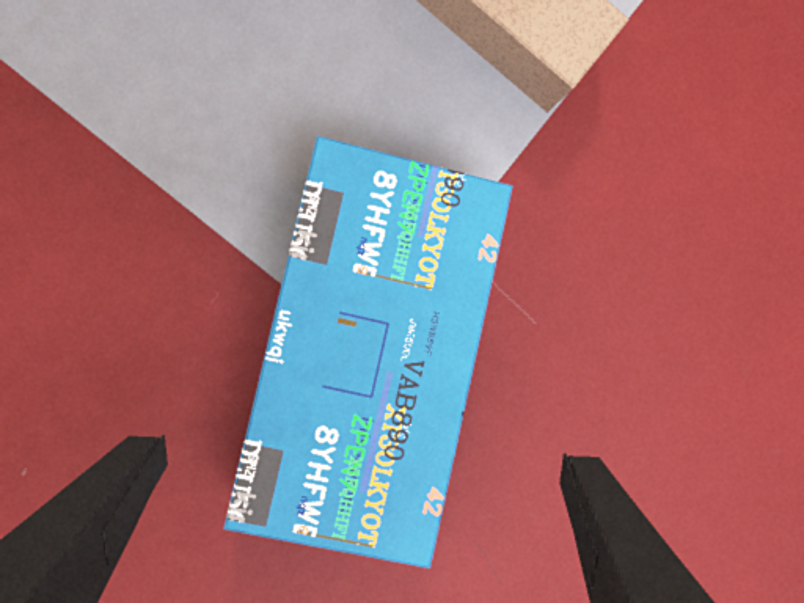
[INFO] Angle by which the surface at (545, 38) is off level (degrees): 0
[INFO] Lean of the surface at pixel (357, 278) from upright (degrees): 90
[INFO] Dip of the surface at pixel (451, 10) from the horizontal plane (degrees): 90
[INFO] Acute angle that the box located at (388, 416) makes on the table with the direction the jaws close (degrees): 80
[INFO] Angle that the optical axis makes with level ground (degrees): 82
